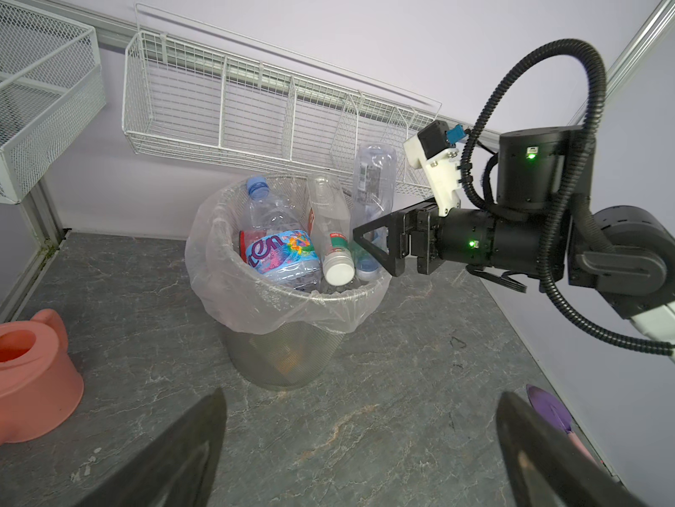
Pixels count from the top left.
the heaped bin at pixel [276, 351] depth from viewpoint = 43.4 cm
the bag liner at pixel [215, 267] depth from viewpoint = 34.1 cm
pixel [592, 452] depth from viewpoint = 61.8 cm
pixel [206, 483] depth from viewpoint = 8.8 cm
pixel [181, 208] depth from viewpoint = 67.5 cm
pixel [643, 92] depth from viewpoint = 62.1 cm
